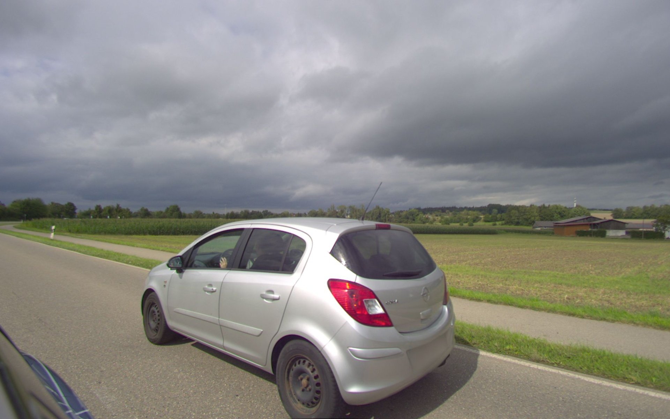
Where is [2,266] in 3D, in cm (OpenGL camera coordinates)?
(-987, -172, -1049)

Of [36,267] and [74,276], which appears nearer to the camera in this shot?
[74,276]

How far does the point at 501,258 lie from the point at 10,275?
30.0 meters

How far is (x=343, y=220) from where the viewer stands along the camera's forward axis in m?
2.54

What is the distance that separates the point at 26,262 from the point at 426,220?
14.5m

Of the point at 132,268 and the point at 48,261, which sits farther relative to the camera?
the point at 48,261

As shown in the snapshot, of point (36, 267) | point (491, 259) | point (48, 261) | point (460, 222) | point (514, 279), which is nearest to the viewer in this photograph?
point (460, 222)

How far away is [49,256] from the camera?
1413 cm

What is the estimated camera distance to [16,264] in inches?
442

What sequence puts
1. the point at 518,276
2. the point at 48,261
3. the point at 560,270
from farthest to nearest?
1. the point at 560,270
2. the point at 518,276
3. the point at 48,261

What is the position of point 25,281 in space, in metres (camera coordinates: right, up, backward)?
(-6.98, -1.64, -7.99)

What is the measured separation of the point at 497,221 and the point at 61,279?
9931 millimetres

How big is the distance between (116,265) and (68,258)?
377cm

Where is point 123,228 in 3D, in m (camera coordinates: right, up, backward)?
(-31.65, -3.09, -53.40)

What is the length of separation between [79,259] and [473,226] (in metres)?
15.2

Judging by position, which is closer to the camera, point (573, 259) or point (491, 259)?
point (491, 259)

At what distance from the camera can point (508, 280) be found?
15.3m

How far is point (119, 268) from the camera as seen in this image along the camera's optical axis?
1072 centimetres

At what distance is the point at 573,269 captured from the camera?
844 inches

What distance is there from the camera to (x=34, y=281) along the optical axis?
7.97 metres

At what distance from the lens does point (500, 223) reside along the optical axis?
1908mm

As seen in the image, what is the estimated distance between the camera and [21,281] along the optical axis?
809 centimetres

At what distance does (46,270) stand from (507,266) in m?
23.2
